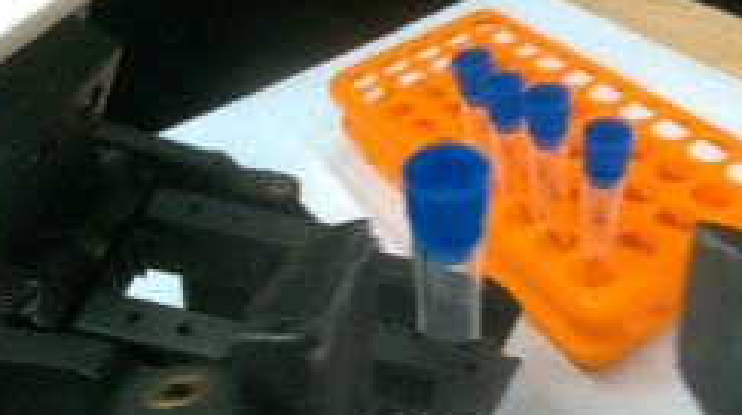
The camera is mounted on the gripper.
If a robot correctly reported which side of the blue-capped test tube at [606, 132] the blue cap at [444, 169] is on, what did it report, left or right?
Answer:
left
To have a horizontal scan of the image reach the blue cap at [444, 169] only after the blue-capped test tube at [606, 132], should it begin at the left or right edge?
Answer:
right
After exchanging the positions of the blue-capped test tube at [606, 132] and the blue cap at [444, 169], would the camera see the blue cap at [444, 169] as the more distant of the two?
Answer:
yes
